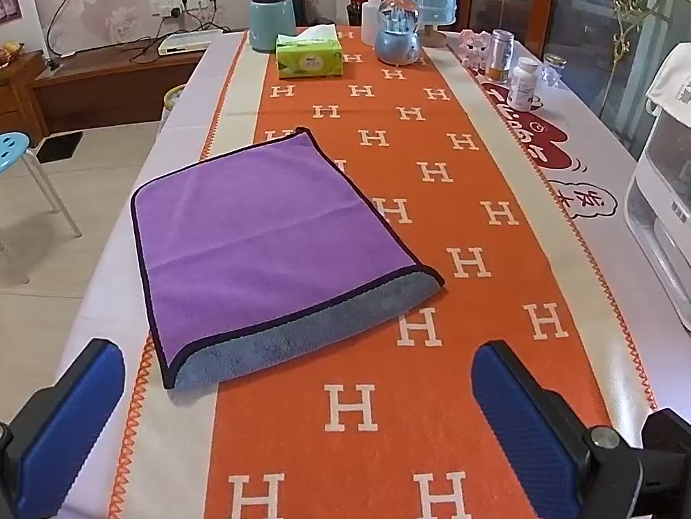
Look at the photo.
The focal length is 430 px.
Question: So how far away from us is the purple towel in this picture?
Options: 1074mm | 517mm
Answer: 517mm

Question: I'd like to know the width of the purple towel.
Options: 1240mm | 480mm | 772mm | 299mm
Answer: 299mm

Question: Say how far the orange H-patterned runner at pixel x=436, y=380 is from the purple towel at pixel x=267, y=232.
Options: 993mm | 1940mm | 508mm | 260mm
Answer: 260mm

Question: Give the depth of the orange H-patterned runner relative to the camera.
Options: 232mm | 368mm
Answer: 368mm

